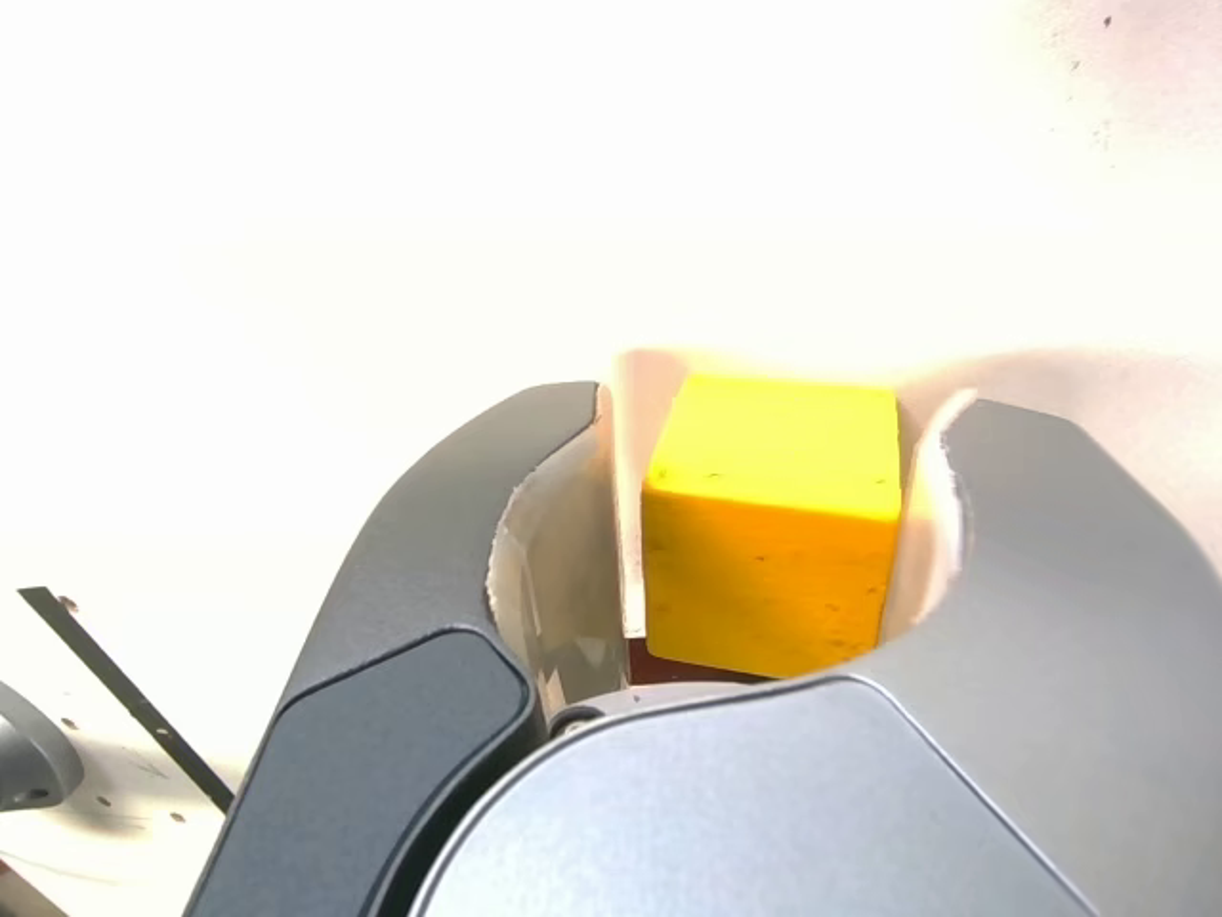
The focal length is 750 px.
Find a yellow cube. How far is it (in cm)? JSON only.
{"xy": [770, 495], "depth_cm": 11.2}
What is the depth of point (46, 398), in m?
0.219
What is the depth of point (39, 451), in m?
0.235
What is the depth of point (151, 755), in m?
0.333
